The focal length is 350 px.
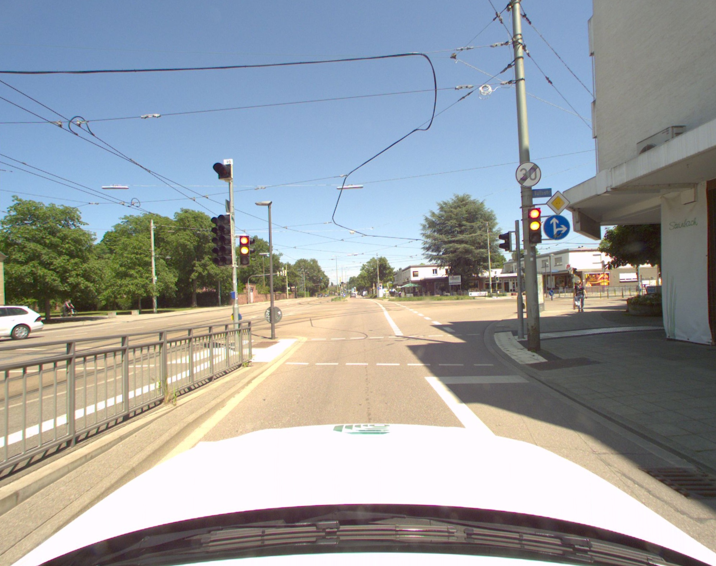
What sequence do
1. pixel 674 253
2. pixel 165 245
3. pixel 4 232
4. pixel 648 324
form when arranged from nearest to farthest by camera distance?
pixel 674 253 → pixel 648 324 → pixel 4 232 → pixel 165 245

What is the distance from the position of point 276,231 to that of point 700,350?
36.0 m

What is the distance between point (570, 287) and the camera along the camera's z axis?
194 ft

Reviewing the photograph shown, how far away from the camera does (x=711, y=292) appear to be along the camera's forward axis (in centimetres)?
699

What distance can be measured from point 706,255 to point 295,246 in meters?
24.4

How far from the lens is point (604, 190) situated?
733cm

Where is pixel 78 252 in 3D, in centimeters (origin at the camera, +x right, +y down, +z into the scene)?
(-2237, -238, 2780)

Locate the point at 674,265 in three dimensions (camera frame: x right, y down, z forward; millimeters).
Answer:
(6962, -363, 7684)

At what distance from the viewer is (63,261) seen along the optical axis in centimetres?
2512

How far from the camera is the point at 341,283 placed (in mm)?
66054

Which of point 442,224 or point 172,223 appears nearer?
point 172,223

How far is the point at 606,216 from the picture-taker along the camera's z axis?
986 centimetres

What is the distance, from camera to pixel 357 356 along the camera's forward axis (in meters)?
8.45

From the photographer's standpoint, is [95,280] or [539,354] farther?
[95,280]

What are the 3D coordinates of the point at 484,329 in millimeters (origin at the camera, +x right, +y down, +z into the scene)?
(4802, 1732, 13135)

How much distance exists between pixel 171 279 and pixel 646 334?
4232 centimetres

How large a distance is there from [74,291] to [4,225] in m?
6.45

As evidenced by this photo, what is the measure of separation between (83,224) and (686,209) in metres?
37.0

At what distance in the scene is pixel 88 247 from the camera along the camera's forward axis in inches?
1115

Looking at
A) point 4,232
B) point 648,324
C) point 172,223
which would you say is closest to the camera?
point 648,324

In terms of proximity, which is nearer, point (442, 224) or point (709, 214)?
point (709, 214)

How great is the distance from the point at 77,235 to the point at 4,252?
431 cm

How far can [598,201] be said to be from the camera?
8.49 m
